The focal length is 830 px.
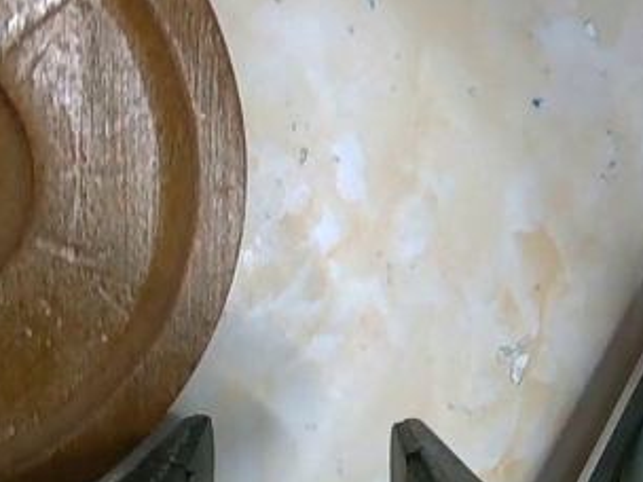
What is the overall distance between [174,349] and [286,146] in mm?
45

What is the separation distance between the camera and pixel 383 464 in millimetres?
179

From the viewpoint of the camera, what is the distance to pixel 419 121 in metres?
0.18

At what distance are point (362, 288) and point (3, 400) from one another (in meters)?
0.08

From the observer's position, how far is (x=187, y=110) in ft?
0.43

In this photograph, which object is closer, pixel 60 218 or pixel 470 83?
pixel 60 218

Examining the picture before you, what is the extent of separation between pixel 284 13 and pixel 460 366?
3.47 inches

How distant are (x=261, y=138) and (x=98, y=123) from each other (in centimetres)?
3.6

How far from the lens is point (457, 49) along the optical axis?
0.600 ft

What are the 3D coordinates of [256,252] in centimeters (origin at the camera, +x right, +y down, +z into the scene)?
(-1.2, 0.2, 15.5)

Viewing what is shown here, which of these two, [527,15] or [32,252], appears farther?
[527,15]

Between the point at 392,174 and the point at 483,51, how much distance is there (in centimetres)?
3.7

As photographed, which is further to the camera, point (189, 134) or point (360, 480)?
point (360, 480)

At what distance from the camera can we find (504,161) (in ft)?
0.64

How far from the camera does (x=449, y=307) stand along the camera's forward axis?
0.616ft

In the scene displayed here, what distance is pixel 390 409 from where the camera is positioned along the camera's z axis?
179 mm

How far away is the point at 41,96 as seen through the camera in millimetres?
120

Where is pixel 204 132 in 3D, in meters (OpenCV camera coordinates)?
(-0.019, -0.017, 0.135)

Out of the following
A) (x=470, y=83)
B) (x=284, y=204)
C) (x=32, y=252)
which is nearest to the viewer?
(x=32, y=252)

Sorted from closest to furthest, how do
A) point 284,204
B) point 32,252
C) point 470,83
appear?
1. point 32,252
2. point 284,204
3. point 470,83

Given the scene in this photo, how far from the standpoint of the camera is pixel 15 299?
0.12 m

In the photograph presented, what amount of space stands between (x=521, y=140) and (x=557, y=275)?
37mm

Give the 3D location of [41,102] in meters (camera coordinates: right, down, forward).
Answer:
(-0.040, -0.020, 0.120)
